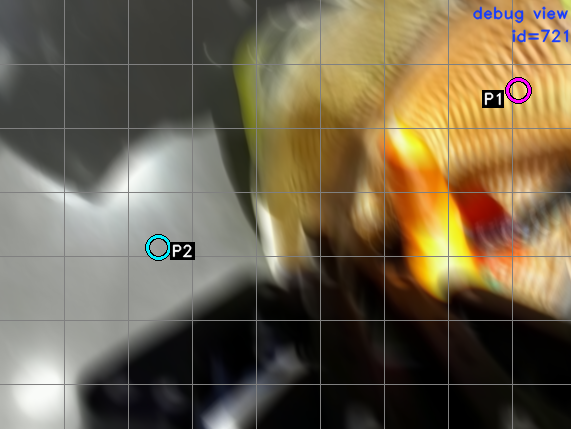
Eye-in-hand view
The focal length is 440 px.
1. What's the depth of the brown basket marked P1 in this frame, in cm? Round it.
20 centimeters
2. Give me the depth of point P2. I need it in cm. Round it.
31 centimeters
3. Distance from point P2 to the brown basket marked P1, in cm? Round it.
24 centimeters
